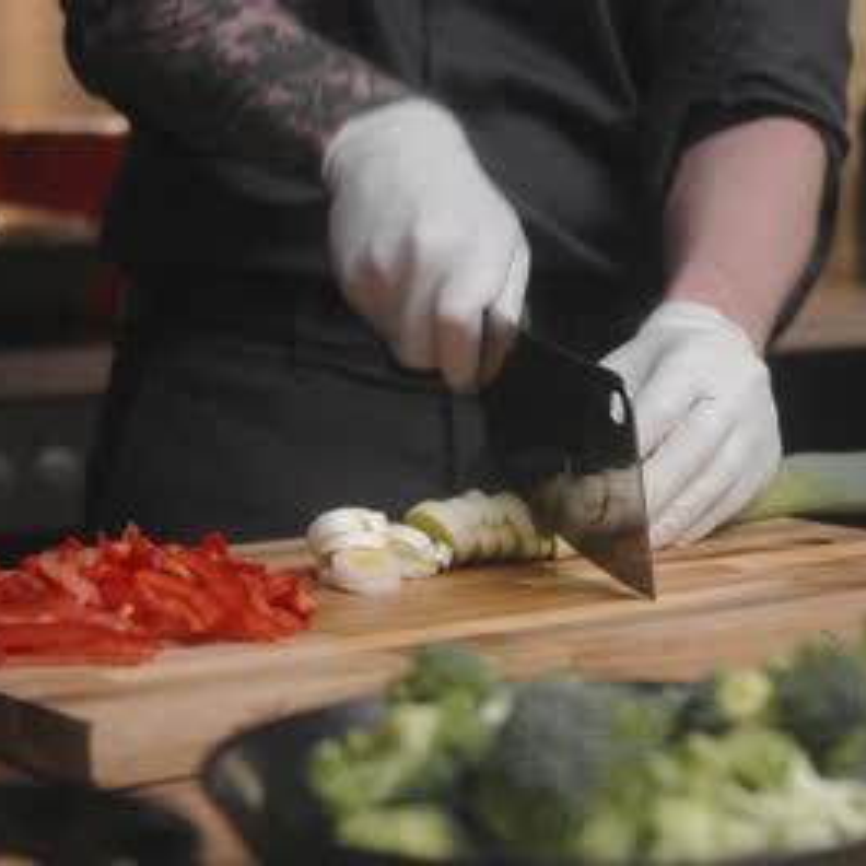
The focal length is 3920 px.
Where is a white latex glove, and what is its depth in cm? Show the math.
Position in the image: (421, 237)
Endpoints: (382, 106), (470, 388)
Apparent size = √((470 − 382)² + (388 − 106)²) = 295 px
Real size ≈ 12.5 cm
Depth = focal length × real size ÷ apparent size = 3920 × 12.5 ÷ 295 = 166.1 cm
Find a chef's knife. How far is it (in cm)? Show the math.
Position in the image: (569, 447)
Endpoints: (496, 319), (651, 598)
Apparent size = √((651 − 496)² + (598 − 319)²) = 319 px
Real size ≈ 12.8 cm
Depth = focal length × real size ÷ apparent size = 3920 × 12.8 ÷ 319 = 157.3 cm
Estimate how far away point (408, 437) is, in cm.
182.7
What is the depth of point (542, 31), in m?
1.857
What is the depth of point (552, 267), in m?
1.850
